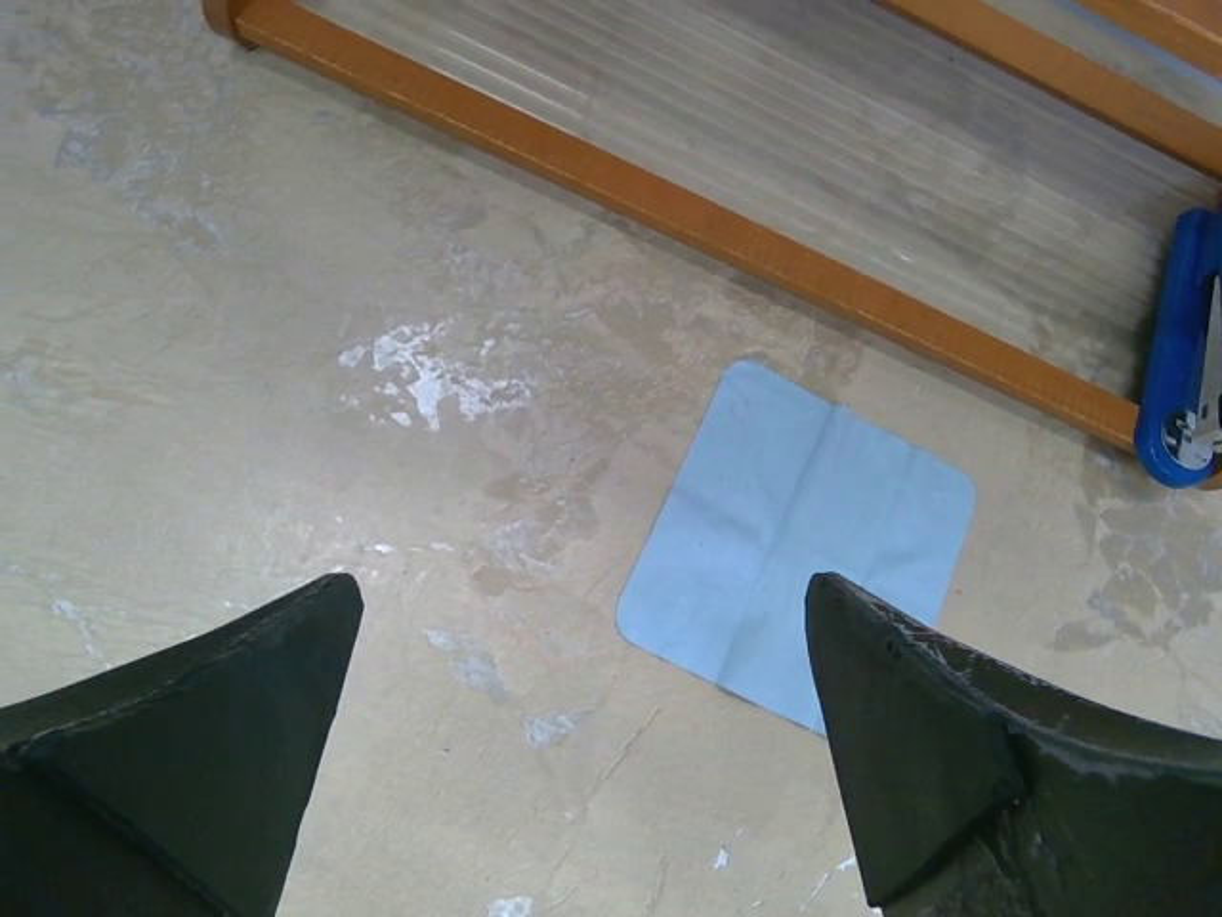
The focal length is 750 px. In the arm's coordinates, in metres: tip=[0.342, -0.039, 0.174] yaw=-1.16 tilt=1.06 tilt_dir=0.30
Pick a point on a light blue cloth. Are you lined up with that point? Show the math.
Light blue cloth: pixel (791, 491)
Spot straight below the gripper: (523, 610)
Gap right in the picture ~ 0.116 m
Gap up in the picture ~ 0.051 m
Picture right, in the arm's axes = (cos(yaw), sin(yaw)) = (cos(-1.16), sin(-1.16)) = (0.399, -0.917)
Picture up, in the arm's axes = (-sin(yaw), cos(yaw)) = (0.917, 0.399)
Move = gap right * picture right + gap up * picture up = 0.116 * (0.399, -0.917) + 0.051 * (0.917, 0.399) = (0.093, -0.086) m
New position = tip + move = (0.342, -0.039) + (0.093, -0.086) = (0.435, -0.125) m
Distance to move = sqrt(0.093**2 + (-0.086)**2) = 0.127 m
Lined up (within 0.02 m)? 0.127 >= 0.02, so no
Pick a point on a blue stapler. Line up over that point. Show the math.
Blue stapler: pixel (1177, 434)
Spot straight below the gripper: (523, 610)
Gap right in the picture ~ 0.291 m
Gap up in the picture ~ 0.077 m
Picture right, in the arm's axes = (cos(yaw), sin(yaw)) = (cos(-1.16), sin(-1.16)) = (0.399, -0.917)
Picture up, in the arm's axes = (-sin(yaw), cos(yaw)) = (0.917, 0.399)
Move = gap right * picture right + gap up * picture up = 0.291 * (0.399, -0.917) + 0.077 * (0.917, 0.399) = (0.187, -0.236) m
New position = tip + move = (0.342, -0.039) + (0.187, -0.236) = (0.529, -0.275) m
Distance to move = sqrt(0.187**2 + (-0.236)**2) = 0.301 m
Already lined up (within 0.02 m)? 0.301 >= 0.02, so no
